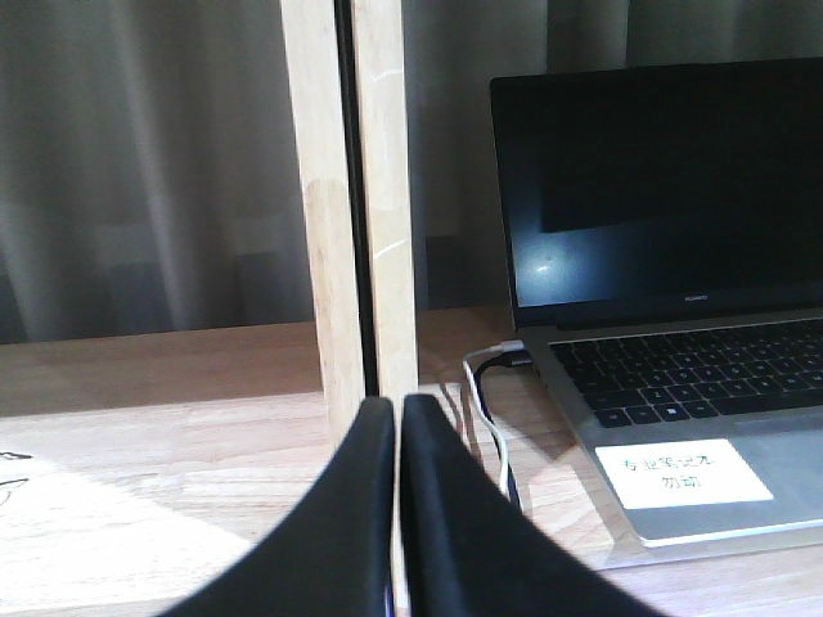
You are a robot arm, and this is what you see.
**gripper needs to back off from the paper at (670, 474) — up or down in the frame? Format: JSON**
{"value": "up"}

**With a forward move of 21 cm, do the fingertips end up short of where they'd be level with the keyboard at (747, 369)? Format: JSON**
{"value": true}

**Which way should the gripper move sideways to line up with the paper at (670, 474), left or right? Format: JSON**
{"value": "right"}

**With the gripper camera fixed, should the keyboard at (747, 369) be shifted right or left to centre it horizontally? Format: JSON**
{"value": "left"}

